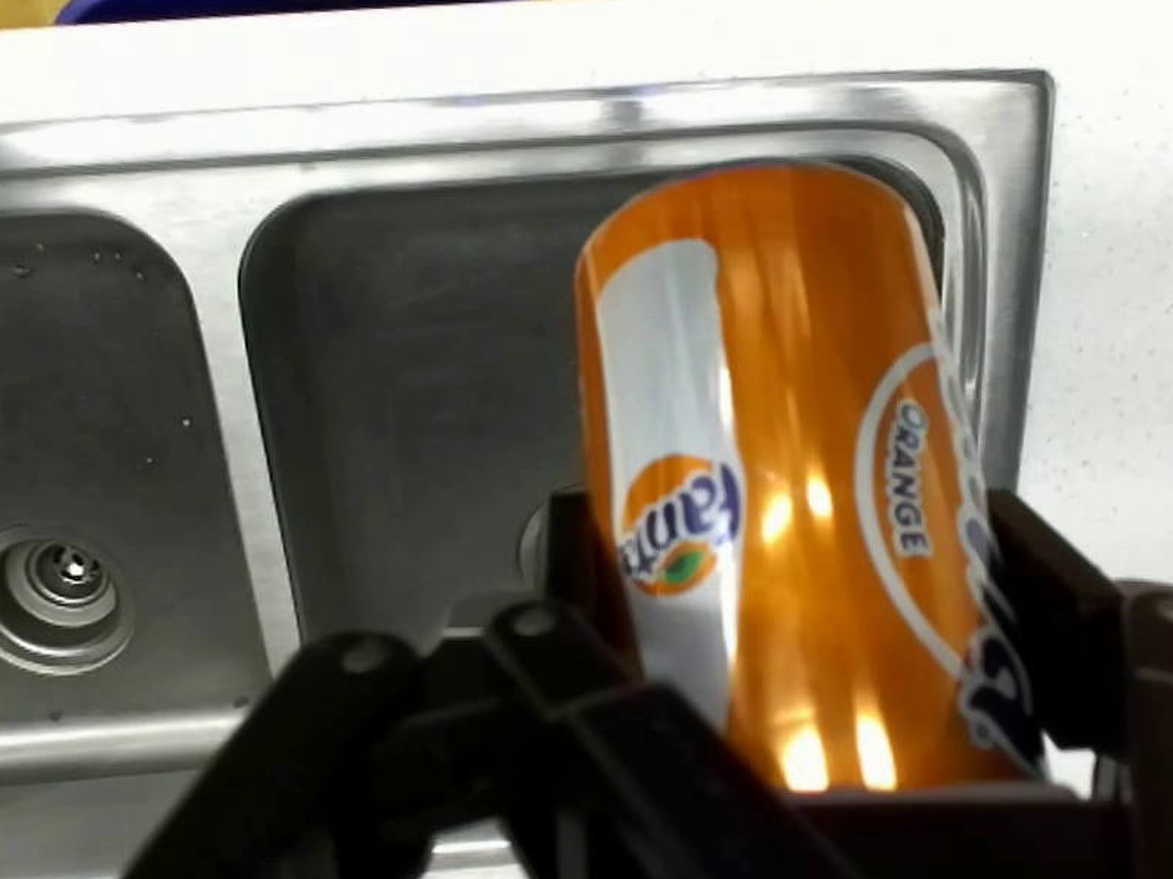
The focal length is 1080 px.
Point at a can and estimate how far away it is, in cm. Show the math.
Position in the image: (764, 356)
Edge pixels: (601, 533), (976, 452)
Size in the image = sqrt((976 - 601)**2 + (533 - 452)**2) = 384 px
Real size ~ 5.2 cm
Depth = focal length * real size / size in the image = 1080 * 5.2 / 384 = 14.6 cm
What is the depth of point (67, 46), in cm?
48.5
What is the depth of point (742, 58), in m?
0.504
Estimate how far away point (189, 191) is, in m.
0.513
